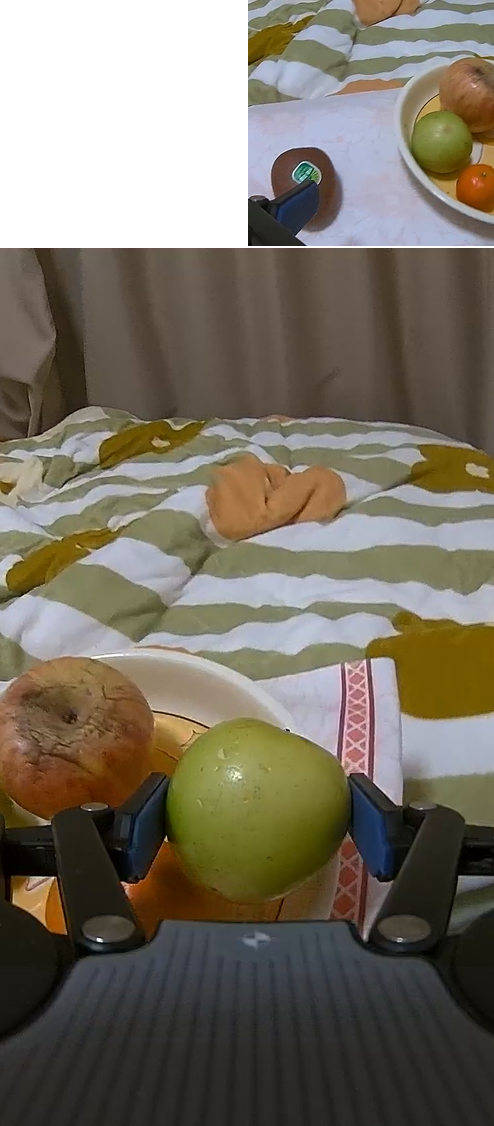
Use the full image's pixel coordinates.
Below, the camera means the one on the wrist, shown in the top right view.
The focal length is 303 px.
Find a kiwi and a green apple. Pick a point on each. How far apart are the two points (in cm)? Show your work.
Kiwi: pixel (304, 170), depth ≈ 20.9 cm
Green apple: pixel (441, 142), depth ≈ 23.4 cm
Gap in the image plane ≈ 10.3 cm
Depth gap = 23.4 - 20.9 = 2.5 cm
Straight-line distance = √(gap in the image plane² + depth gap²) = √(10.3² + 2.5²) = 10.6 cm
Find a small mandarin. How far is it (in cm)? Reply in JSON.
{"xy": [477, 186], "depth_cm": 22.4}
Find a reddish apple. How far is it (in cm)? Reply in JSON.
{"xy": [475, 93], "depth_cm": 25.4}
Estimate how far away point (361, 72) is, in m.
0.64
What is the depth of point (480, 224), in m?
0.24
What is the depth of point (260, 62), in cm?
62.5
